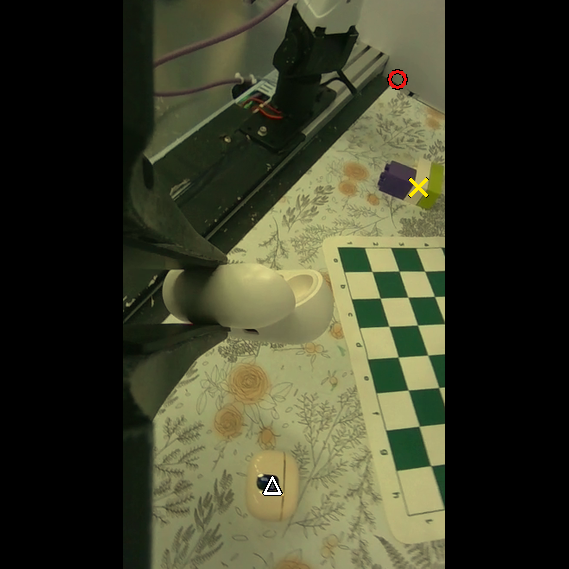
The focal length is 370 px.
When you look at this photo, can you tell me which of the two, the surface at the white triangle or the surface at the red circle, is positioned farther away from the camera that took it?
the surface at the red circle
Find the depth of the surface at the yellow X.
52.7 centimeters
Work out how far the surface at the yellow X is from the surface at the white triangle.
42.2 centimeters
